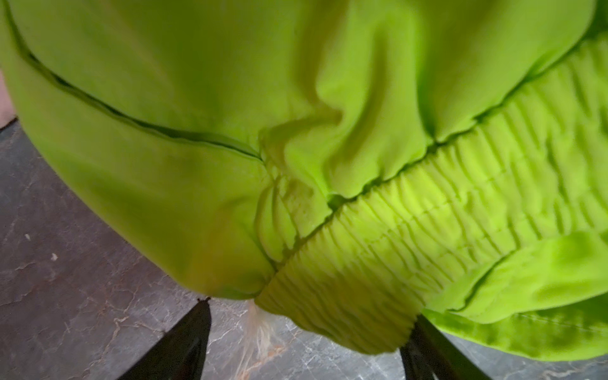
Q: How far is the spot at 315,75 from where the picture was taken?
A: 7.7 cm.
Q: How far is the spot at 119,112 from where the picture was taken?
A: 10.1 cm.
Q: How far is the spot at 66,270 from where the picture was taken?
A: 17.4 cm.
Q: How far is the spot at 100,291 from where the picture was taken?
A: 17.0 cm.
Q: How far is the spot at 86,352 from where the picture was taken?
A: 17.8 cm.
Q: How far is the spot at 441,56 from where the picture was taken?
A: 6.2 cm.
